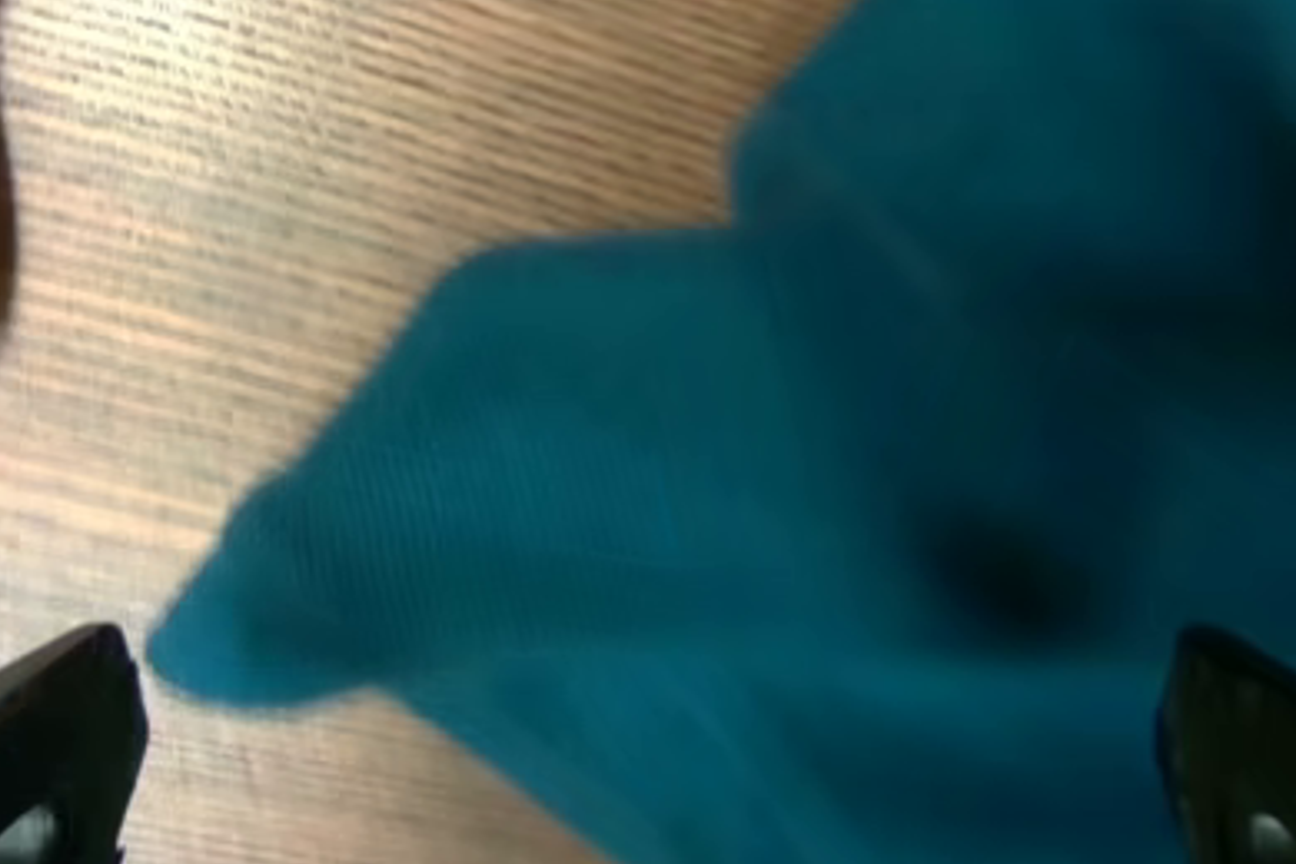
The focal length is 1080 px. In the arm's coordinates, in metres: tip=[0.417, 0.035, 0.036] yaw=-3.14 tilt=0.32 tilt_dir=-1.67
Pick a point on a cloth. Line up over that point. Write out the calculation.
Cloth: at (1194, 310)
Spot straight below the gripper: (643, 521)
Offset right in the picture ≈ 0.071 m
Offset up in the picture ≈ 0.027 m
Picture right, in the arm's axes = (cos(yaw), sin(yaw)) = (cos(-3.14), sin(-3.14)) = (-1.000, -0.002)
Picture up, in the arm's axes = (-sin(yaw), cos(yaw)) = (0.002, -1.000)
Move = offset right × picture right + offset up × picture up = 0.071 × (-1.000, -0.002) + 0.027 × (0.002, -1.000) = (-0.071, -0.027) m
Target = tip + move = (0.417, 0.035) + (-0.071, -0.027) = (0.346, 0.008) m
Distance to move = √((-0.071)² + (-0.027)²) = 0.076 m
Lined up to begin with (within 0.02 m)? 0.076 ≥ 0.02, so no
